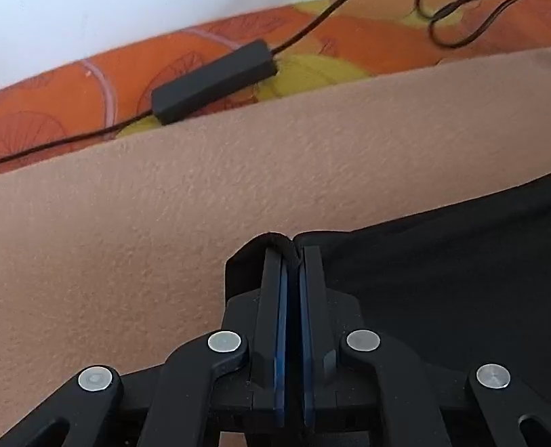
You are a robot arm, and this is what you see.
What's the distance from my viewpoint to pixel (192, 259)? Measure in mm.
165 mm
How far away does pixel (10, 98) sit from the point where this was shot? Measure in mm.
251 mm
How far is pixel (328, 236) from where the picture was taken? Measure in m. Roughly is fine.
0.15 m
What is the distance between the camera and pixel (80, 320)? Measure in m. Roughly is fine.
0.16 m
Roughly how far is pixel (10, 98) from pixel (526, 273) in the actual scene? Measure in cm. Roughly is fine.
33 cm
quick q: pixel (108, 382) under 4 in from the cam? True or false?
True
